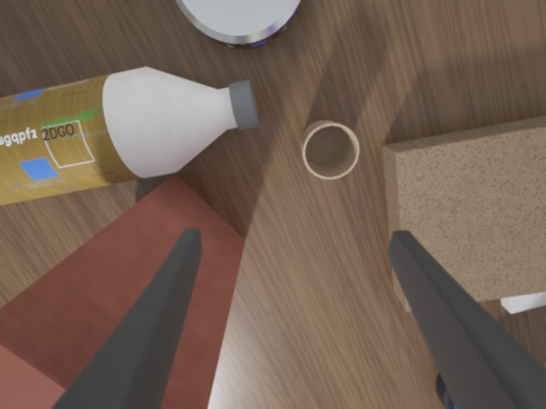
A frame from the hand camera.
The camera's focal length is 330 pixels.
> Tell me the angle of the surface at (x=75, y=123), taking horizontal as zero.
14 deg
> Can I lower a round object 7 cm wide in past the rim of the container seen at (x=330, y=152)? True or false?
False
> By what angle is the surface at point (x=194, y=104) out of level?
34 deg
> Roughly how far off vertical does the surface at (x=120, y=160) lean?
62 deg
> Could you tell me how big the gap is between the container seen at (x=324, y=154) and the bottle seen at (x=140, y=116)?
3 cm
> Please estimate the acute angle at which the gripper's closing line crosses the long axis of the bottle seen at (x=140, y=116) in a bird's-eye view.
12 deg
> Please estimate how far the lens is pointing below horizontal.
71 deg
